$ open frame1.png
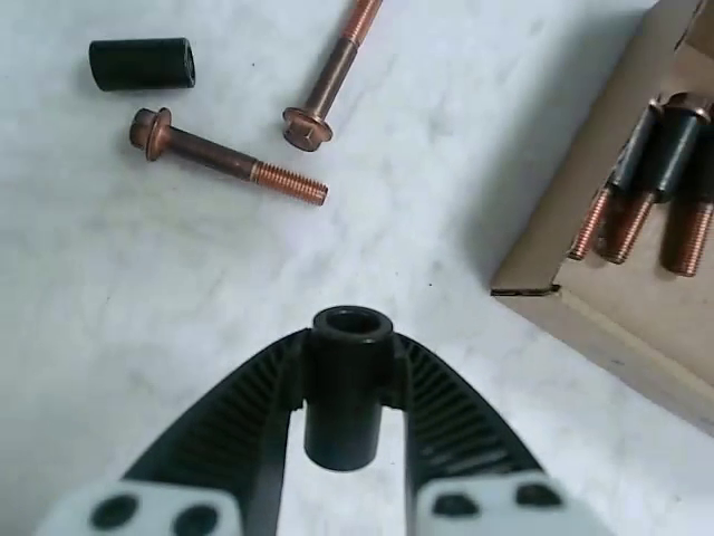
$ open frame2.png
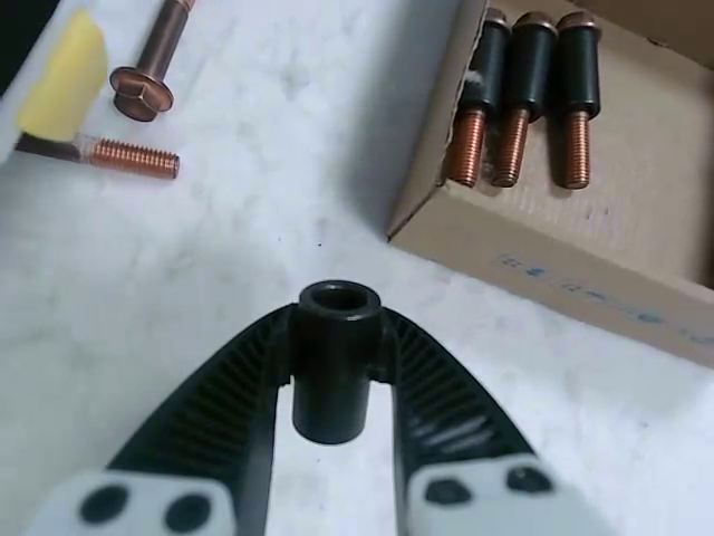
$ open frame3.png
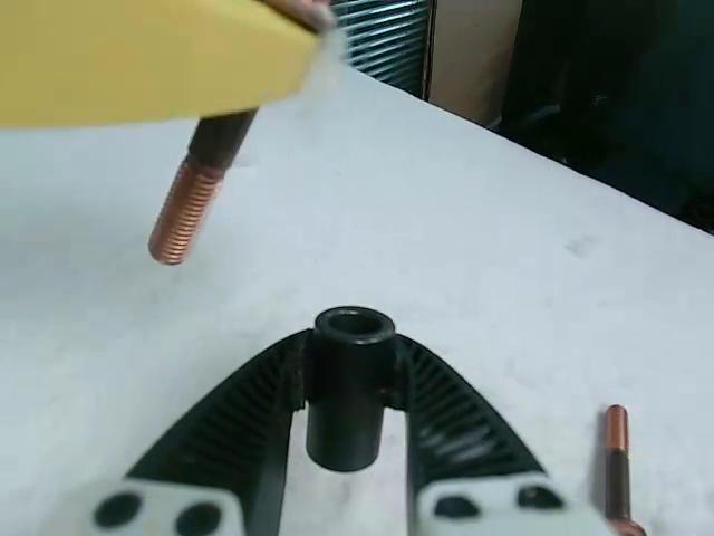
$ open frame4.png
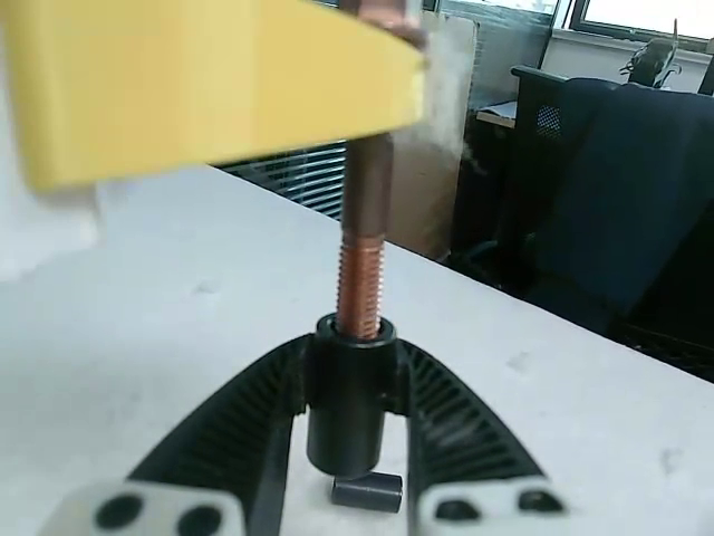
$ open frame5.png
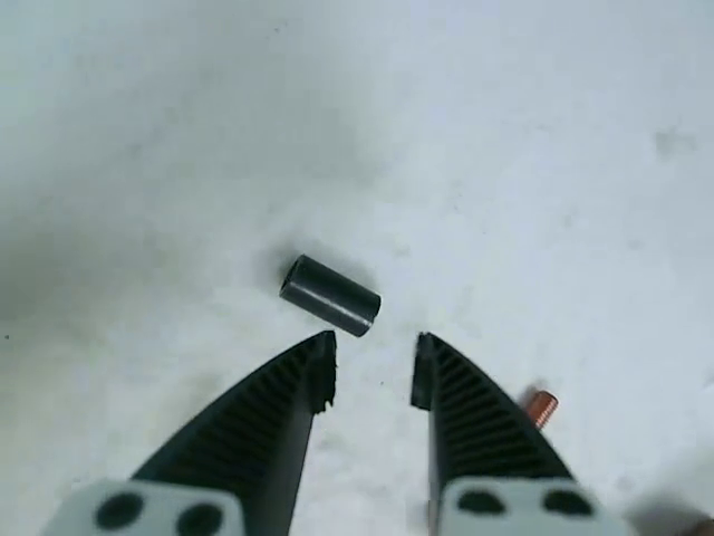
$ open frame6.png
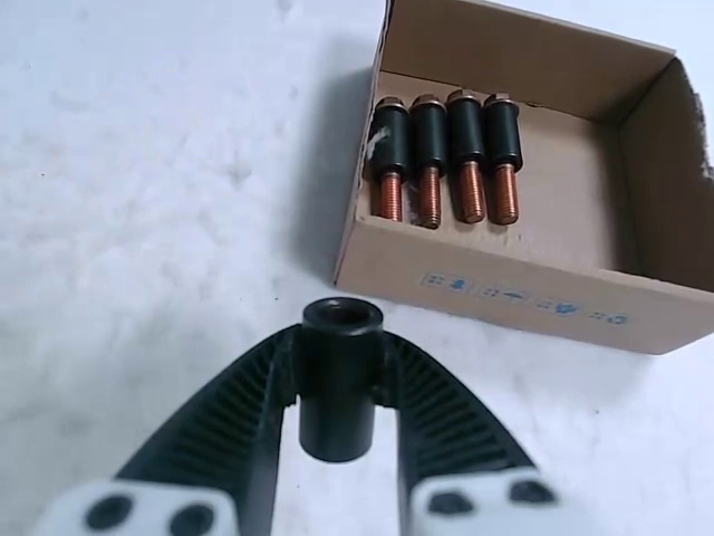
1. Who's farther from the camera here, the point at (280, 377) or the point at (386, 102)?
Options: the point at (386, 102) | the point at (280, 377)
the point at (386, 102)
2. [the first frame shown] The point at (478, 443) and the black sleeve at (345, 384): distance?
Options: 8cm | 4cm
4cm
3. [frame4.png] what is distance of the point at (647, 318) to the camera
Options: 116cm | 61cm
61cm
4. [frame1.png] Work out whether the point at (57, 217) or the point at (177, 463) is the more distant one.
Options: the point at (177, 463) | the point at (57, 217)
the point at (57, 217)
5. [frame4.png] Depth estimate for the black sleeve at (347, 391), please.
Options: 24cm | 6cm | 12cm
12cm
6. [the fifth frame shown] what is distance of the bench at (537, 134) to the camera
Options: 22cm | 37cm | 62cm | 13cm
22cm
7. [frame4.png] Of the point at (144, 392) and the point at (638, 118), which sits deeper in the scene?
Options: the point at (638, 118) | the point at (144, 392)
the point at (638, 118)
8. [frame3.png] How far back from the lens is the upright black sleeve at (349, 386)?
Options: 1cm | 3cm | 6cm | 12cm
12cm
